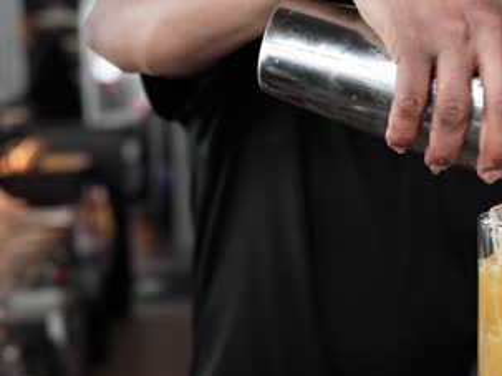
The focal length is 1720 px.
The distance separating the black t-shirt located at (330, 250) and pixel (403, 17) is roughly 0.43 m.
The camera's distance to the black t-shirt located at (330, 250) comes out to 1.39 m.
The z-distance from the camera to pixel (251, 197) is 1.38 m.
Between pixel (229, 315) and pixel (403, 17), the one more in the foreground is pixel (403, 17).
